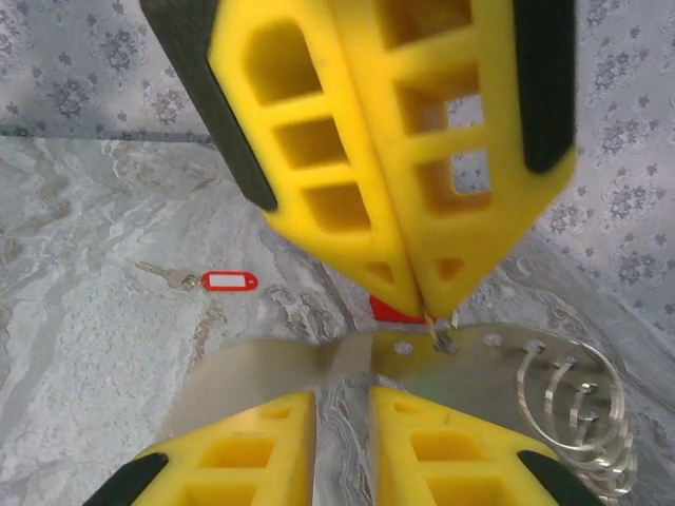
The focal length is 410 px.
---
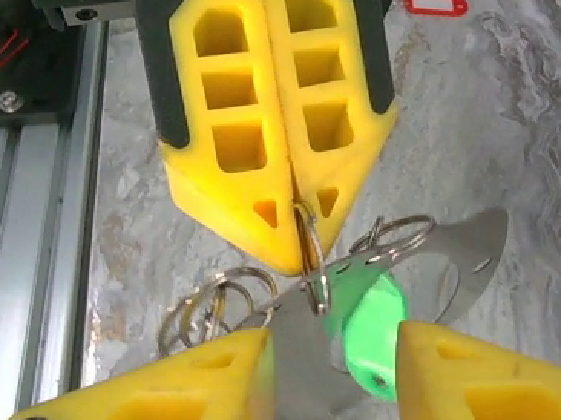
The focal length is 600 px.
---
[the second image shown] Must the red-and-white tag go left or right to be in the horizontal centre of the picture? Left
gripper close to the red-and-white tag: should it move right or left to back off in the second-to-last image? Right
